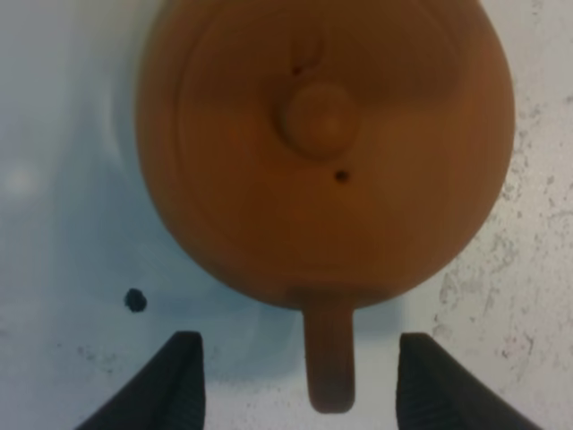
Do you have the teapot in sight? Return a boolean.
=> True
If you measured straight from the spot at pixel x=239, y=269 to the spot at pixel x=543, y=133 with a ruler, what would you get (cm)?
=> Approx. 10.9 centimeters.
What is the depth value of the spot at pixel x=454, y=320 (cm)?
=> Approx. 18.0 centimeters.
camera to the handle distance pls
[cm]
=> Approx. 12.1 centimeters.
